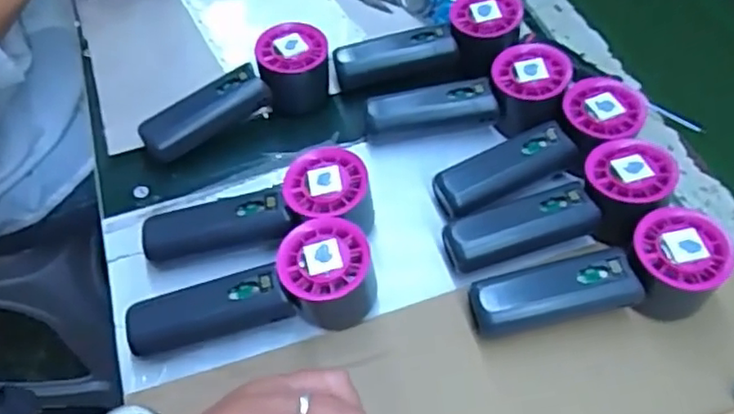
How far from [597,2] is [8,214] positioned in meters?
0.650

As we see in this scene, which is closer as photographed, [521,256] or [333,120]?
[521,256]

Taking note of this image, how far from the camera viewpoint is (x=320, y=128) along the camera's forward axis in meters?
0.558

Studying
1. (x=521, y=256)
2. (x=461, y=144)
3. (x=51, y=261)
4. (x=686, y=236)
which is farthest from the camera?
(x=51, y=261)

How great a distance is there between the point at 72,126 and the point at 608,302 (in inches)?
23.13

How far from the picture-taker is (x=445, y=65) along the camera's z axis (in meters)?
0.527

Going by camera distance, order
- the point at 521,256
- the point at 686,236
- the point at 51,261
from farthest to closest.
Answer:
the point at 51,261 → the point at 521,256 → the point at 686,236

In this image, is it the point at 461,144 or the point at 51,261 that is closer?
the point at 461,144

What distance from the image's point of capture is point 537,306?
402 millimetres

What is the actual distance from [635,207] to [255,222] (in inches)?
9.76

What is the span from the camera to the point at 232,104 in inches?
19.54

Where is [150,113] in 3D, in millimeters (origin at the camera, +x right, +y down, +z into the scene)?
(-171, -74, 515)

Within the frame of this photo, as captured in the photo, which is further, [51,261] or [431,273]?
[51,261]

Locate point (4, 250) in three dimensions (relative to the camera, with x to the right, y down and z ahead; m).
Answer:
(-0.430, 0.052, 0.772)

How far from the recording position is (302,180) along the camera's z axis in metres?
0.433

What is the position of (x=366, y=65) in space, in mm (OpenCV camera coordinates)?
(0, -117, 536)

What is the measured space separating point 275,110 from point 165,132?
3.52 inches

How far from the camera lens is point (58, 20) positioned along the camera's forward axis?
66.4cm

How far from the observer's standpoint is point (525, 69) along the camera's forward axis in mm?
489

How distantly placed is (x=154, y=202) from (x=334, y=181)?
149mm

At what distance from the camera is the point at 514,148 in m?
0.467

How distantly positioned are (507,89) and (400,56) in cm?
9.9

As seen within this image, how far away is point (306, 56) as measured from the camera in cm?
49.9
